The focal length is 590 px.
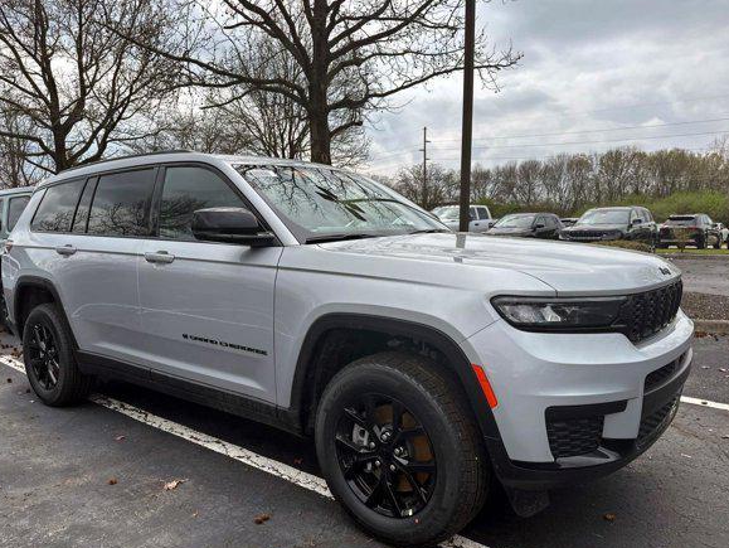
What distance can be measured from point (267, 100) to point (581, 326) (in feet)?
82.2

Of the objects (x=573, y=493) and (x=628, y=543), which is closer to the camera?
(x=628, y=543)

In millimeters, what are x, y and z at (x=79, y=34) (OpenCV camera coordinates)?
(-7865, -6607, 16219)

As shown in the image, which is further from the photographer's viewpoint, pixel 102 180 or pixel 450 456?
pixel 102 180

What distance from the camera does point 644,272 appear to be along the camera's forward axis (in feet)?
8.75

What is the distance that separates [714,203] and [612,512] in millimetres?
48228

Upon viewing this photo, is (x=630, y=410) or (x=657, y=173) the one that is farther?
(x=657, y=173)

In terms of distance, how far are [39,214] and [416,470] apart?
13.4ft

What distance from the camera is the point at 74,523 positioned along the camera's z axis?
290 centimetres

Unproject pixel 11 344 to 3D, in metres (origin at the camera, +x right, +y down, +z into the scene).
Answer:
(-4.57, 0.91, 7.53)

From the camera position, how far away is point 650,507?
10.1ft

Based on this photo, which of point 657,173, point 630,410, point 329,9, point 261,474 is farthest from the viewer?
point 657,173

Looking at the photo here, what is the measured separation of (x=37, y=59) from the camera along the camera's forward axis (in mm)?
16654

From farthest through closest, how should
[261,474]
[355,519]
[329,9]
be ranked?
[329,9], [261,474], [355,519]

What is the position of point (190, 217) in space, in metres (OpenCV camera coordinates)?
(-1.07, -0.35, 3.60)

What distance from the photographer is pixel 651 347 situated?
100 inches

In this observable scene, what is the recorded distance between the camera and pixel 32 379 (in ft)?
16.2

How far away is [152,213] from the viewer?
12.6 feet

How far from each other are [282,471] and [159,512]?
2.43 feet

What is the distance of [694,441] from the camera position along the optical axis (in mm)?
4005

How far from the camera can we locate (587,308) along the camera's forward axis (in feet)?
7.67

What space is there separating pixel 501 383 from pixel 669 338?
3.30ft

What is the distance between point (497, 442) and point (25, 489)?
106 inches
